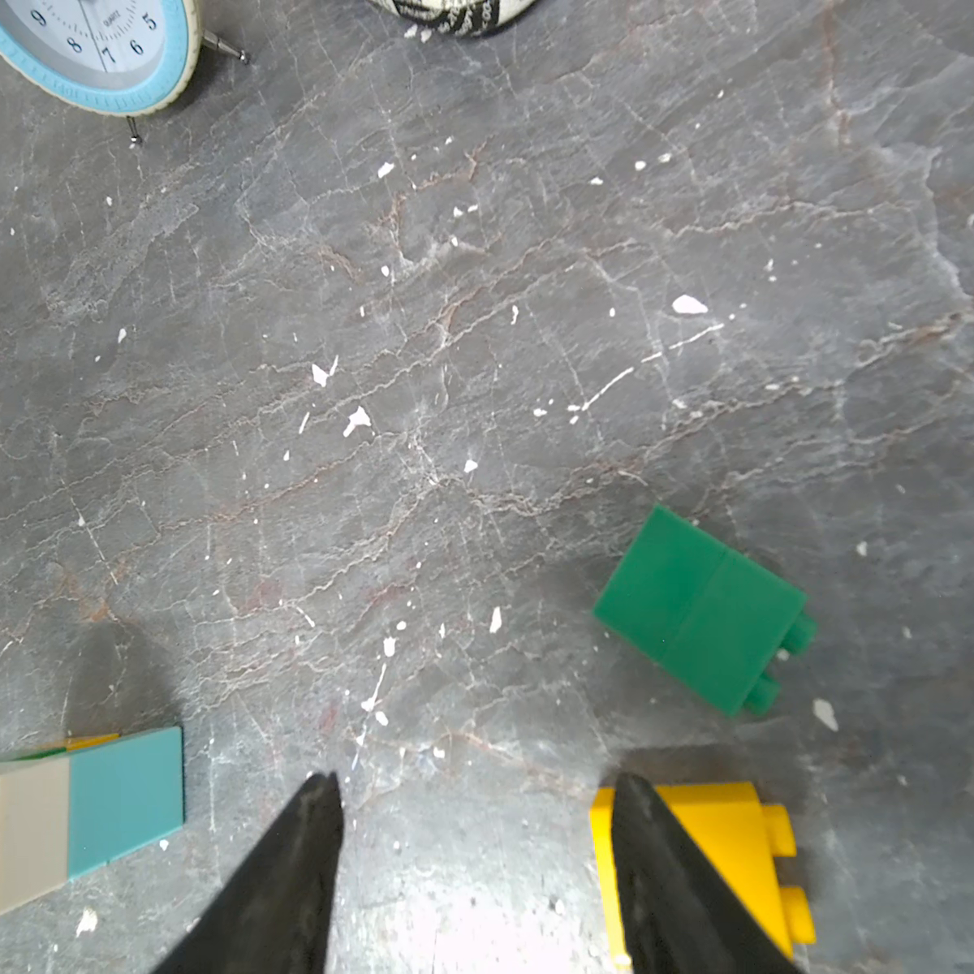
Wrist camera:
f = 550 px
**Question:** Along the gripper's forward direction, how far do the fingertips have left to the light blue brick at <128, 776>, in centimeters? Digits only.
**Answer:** 5.5

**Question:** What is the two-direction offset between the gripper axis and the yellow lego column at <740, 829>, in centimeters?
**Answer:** right: 5.7, down: 2.9

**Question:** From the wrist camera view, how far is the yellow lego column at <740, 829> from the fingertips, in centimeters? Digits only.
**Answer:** 6.5

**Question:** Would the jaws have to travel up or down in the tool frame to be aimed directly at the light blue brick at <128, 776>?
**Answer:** down

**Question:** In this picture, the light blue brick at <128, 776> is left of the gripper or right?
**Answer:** left

